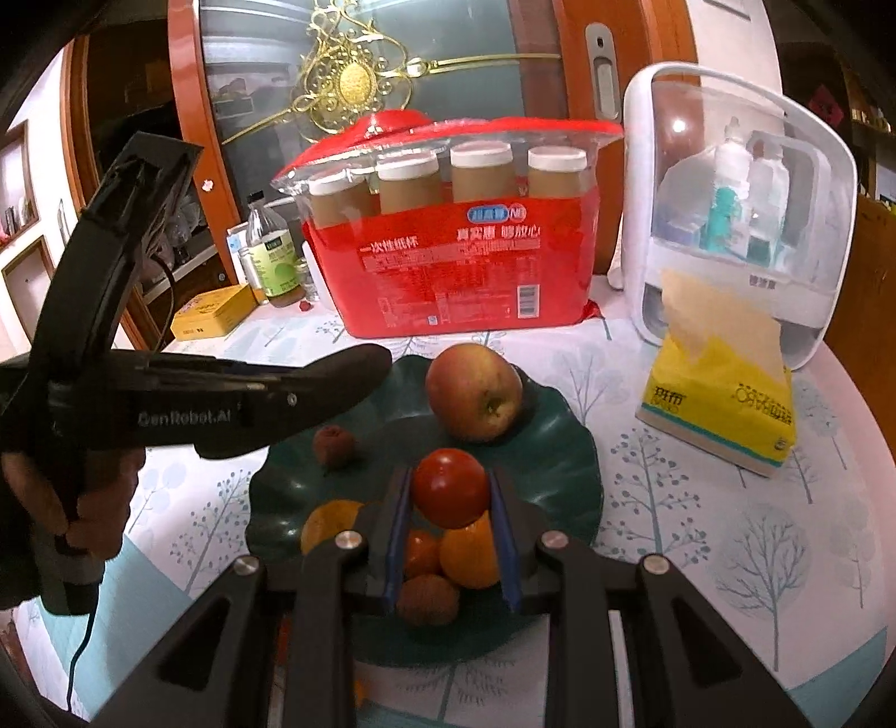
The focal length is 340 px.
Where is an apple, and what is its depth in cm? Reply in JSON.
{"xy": [476, 392], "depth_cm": 21.6}
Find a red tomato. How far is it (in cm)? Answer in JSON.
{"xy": [451, 488], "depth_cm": 10.9}
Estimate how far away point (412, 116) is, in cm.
24.2
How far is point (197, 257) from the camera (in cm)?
115.6
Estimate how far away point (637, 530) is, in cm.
18.3
